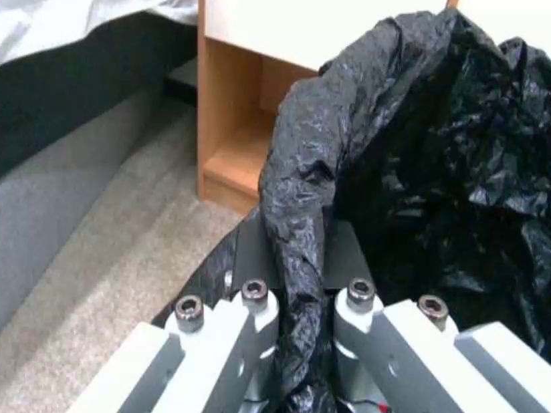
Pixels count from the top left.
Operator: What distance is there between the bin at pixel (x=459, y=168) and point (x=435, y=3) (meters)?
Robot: They're about 0.340 meters apart.
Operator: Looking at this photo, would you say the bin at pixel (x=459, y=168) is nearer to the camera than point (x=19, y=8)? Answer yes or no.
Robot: yes
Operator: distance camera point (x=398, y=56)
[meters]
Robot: 0.140 meters, roughly.
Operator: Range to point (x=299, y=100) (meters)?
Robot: 0.119 meters or so.
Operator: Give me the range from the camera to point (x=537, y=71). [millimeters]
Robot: The camera is 163 millimeters from point (x=537, y=71).
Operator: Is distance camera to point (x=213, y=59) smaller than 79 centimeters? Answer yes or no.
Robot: yes
